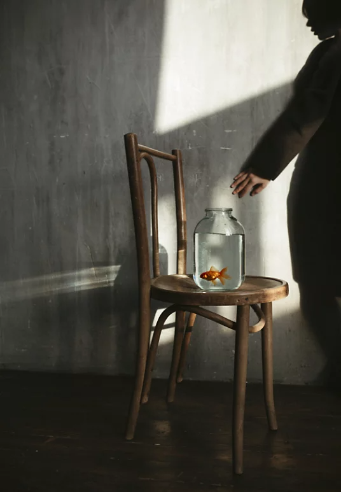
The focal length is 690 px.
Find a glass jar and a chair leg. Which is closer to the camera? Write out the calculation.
Glass jar: pixel (219, 251), depth ≈ 210.3 cm
Chair leg: pixel (240, 386), depth ≈ 188.3 cm
Depths: 188.3 < 210.3
Closer: chair leg
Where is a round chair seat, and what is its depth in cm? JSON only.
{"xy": [217, 298], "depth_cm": 187.0}
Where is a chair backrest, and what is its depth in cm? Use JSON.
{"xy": [140, 210], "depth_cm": 200.5}
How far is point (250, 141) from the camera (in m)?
2.505
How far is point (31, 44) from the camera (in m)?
2.634
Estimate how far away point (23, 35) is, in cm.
263.5
